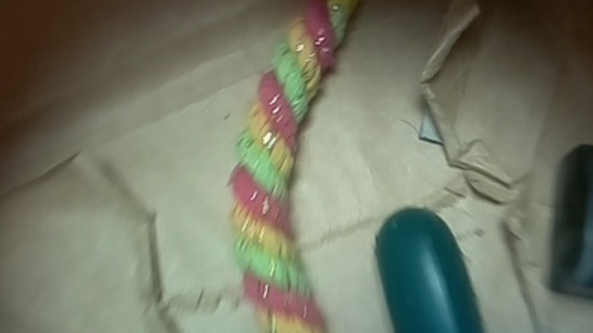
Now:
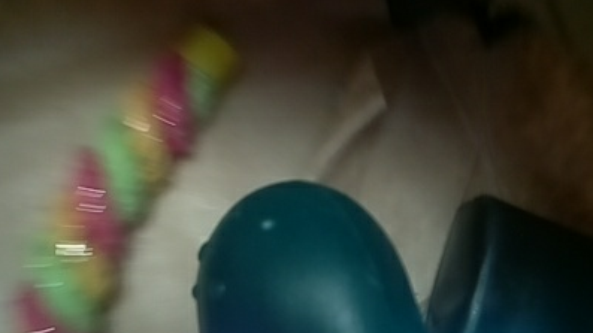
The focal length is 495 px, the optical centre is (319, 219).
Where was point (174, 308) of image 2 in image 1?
[331, 186]
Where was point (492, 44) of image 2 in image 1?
out of view
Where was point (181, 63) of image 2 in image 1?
[325, 3]
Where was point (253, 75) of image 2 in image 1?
[377, 10]
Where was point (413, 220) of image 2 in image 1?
[511, 111]
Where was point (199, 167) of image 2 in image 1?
[340, 80]
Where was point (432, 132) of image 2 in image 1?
[524, 40]
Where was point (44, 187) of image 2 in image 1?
[234, 101]
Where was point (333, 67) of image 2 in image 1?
out of view
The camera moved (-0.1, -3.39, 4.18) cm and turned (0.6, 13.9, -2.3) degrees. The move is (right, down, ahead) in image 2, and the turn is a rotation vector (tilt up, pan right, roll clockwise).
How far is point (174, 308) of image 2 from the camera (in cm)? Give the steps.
Match in image 1: (331, 186)
Lens distortion: small
With the camera's turn undone = (331, 186) rotated by (-0.6, -13.9, 2.3) degrees = (210, 189)
Disparity in y = 189 − 308 = -119 px
Pixels from centre = 189 − 219 = -30 px
Depth = (focal length × move down − pixels from centre × move ahead) ÷ disparity = (495 × (-3.39) − (-30) × 4.18) ÷ (-119) = (-1678.05 − (-125.4)) ÷ (-119) = -1552.65 ÷ (-119) = 13.0 cm
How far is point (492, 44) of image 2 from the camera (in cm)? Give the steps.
Match in image 1: out of view, so can't triangulate
Estimated depth ≈ 12.5 cm
